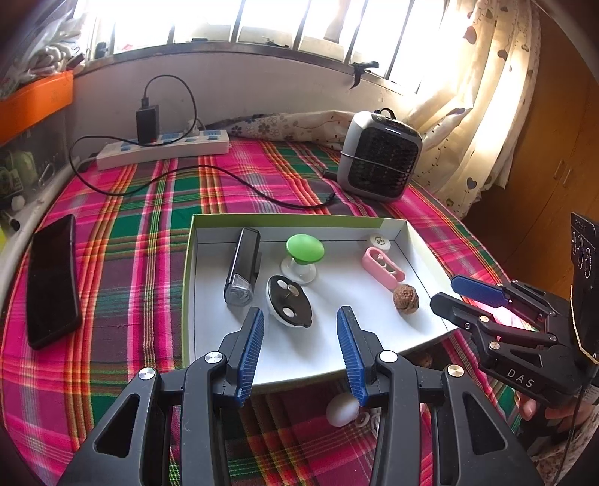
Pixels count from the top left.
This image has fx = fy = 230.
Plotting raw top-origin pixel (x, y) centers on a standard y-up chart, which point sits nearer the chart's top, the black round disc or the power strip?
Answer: The black round disc.
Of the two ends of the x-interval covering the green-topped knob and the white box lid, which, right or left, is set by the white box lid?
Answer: Left.
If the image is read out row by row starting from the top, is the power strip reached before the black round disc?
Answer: Yes.
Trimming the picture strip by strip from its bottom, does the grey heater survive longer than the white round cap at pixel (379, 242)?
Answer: Yes.
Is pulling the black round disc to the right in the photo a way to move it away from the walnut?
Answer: No.
